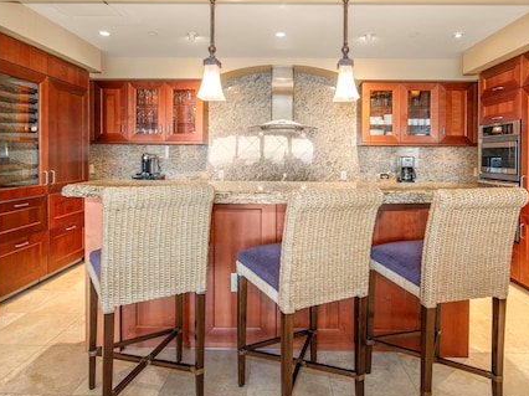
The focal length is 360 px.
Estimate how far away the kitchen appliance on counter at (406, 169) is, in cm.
466.4
